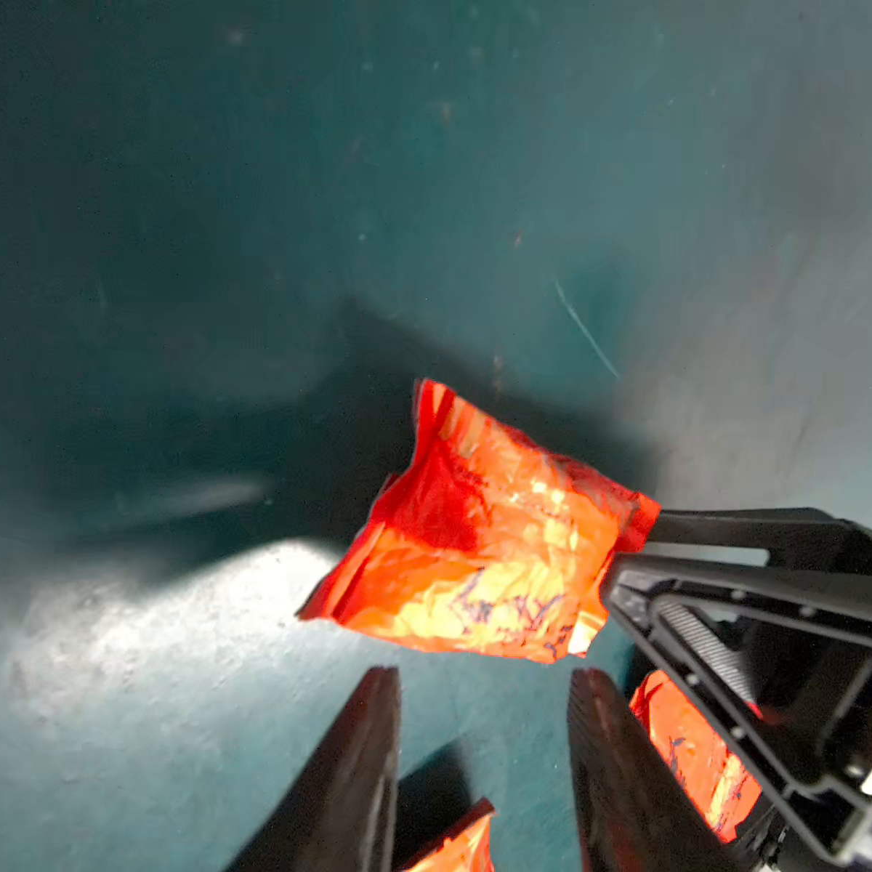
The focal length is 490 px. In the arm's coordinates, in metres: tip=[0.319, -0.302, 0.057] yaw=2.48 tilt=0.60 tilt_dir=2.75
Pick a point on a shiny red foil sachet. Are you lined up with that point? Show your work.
Shiny red foil sachet: at (482, 540)
Where the gripper would land if lowered straight down: (447, 644)
Gap right in the picture ≈ 0.009 m
Gap up in the picture ≈ 0.021 m
Picture right, in the arm's axes = (cos(yaw), sin(yaw)) = (cos(2.48), sin(2.48)) = (-0.789, 0.614)
Picture up, in the arm's axes = (-sin(yaw), cos(yaw)) = (-0.614, -0.789)
Move = gap right × picture right + gap up × picture up = 0.009 × (-0.789, 0.614) + 0.021 × (-0.614, -0.789) = (-0.020, -0.011) m
Goal = tip + move = (0.319, -0.302) + (-0.020, -0.011) = (0.299, -0.313) m
Distance to move = √((-0.020)² + (-0.011)²) = 0.023 m
Lined up (within 0.02 m)? 0.023 ≥ 0.02, so no
